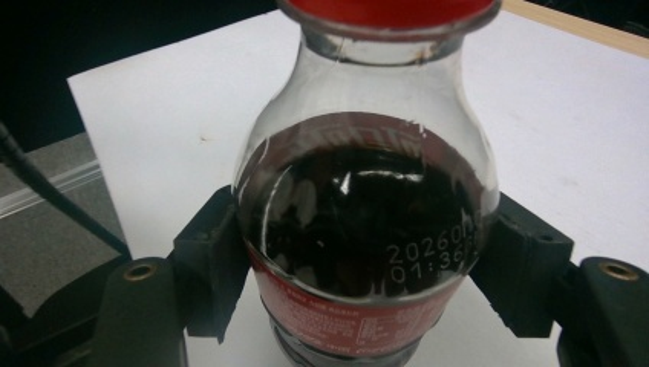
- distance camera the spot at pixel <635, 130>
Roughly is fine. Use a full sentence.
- Relative to the camera, the spot at pixel <635, 130> sits at a depth of 27 centimeters.
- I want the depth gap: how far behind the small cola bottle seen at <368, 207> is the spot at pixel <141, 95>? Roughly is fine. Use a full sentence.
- The depth gap between the small cola bottle seen at <368, 207> and the farther spot at pixel <141, 95> is 28 centimeters.
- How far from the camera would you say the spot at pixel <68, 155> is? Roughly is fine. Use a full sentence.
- The spot at pixel <68, 155> lies at roughly 115 centimeters from the camera.
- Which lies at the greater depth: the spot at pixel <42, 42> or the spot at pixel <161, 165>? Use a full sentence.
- Comparing the spot at pixel <161, 165> and the spot at pixel <42, 42>, the more distant object is the spot at pixel <42, 42>.
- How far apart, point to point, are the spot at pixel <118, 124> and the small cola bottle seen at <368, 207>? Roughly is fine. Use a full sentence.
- In the real scene, the spot at pixel <118, 124> and the small cola bottle seen at <368, 207> are separated by 33 centimeters, point to point.
